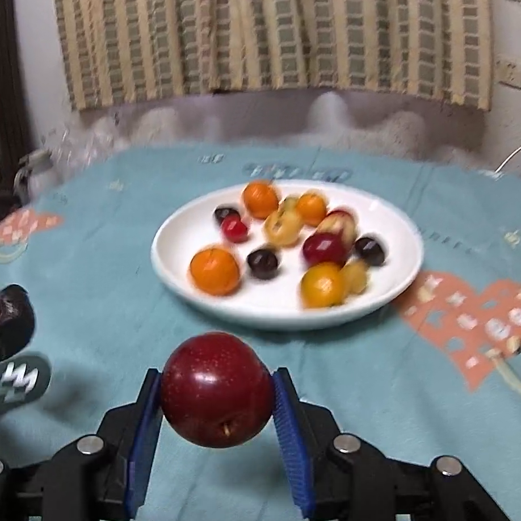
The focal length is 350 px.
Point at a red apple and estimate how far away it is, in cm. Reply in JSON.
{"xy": [217, 389], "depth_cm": 10.3}
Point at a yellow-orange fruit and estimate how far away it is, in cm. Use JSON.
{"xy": [322, 284], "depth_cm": 24.3}
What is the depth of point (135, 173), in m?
0.608
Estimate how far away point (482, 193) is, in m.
0.407
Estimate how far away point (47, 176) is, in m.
0.976
